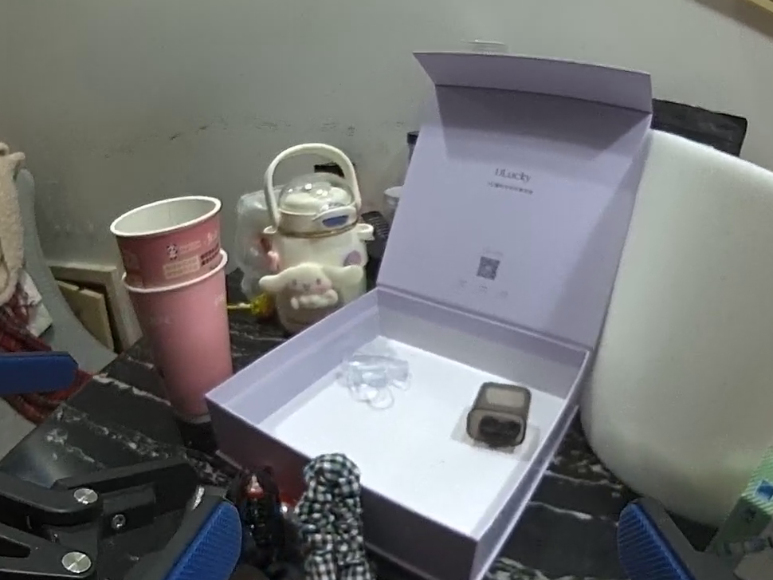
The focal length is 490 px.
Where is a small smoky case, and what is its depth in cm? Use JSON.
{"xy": [502, 414], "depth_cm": 36.3}
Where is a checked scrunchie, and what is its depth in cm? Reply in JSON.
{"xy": [335, 534], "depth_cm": 25.5}
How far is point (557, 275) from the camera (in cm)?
41.1
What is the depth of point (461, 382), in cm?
45.3
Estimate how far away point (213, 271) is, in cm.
33.1
